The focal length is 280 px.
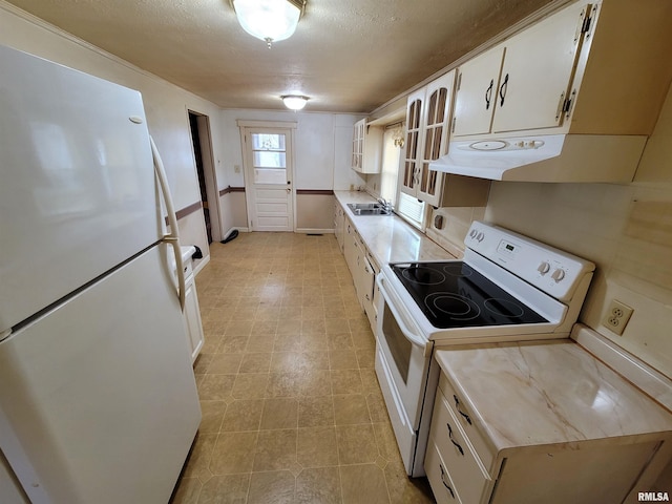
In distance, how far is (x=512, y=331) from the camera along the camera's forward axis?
114 centimetres

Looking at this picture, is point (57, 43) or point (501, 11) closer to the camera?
point (501, 11)

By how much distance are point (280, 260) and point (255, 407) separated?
2.59 m

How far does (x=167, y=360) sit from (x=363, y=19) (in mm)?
1947

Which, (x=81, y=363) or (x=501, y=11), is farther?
(x=501, y=11)

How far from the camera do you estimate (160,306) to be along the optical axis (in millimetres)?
1202

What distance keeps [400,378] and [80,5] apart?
251 cm

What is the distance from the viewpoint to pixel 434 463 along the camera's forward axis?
1243 mm

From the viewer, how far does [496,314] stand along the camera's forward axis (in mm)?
1254

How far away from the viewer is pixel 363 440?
1.62 m

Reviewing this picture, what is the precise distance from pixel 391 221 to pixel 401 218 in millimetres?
160

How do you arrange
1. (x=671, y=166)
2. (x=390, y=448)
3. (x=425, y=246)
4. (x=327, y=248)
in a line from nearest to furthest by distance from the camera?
1. (x=671, y=166)
2. (x=390, y=448)
3. (x=425, y=246)
4. (x=327, y=248)

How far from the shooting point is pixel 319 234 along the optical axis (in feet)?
18.4

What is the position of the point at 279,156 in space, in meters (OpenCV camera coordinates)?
(-1.07, -1.82, 5.29)

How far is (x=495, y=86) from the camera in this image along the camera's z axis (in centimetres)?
123

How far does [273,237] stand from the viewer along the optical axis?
532cm

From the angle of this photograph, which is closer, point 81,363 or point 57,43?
point 81,363

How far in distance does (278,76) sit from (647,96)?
2.61 meters

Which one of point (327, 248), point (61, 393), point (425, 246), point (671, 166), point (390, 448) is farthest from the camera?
point (327, 248)

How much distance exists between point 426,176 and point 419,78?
1.27 meters

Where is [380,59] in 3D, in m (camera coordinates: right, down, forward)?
(0.33, -1.43, 2.05)

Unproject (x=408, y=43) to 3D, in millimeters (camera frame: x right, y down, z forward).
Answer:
(458, -1309, 1735)

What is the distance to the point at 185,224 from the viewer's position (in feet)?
11.3
